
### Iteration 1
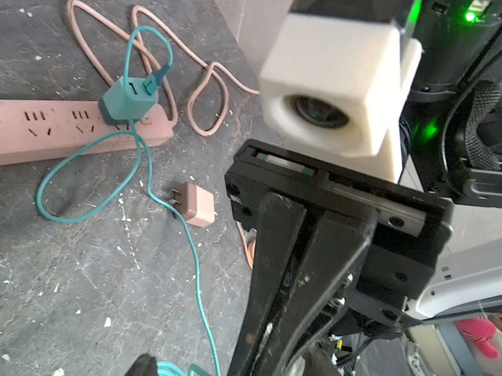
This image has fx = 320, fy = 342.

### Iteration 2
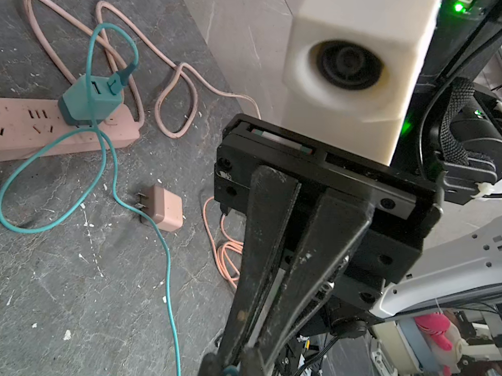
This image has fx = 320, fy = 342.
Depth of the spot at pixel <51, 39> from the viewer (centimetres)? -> around 35.3 cm
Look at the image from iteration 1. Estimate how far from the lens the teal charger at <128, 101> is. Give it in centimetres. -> around 29.6 cm
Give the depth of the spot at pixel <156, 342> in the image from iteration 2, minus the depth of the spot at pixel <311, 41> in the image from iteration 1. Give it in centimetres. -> 23.9 cm
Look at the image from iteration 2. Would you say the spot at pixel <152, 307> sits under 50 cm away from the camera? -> yes
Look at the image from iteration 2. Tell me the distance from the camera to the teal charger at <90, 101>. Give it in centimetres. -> around 27.9 cm
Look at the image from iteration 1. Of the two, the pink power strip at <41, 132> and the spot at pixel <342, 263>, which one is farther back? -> the pink power strip at <41, 132>
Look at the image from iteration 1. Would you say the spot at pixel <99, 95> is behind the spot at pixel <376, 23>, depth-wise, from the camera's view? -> yes
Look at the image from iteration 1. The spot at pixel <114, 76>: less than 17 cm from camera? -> no
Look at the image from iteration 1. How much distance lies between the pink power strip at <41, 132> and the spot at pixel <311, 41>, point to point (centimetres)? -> around 26.3 cm
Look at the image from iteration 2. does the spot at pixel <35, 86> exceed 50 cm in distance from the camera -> no
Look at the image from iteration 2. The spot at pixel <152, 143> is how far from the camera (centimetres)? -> around 43.3 cm
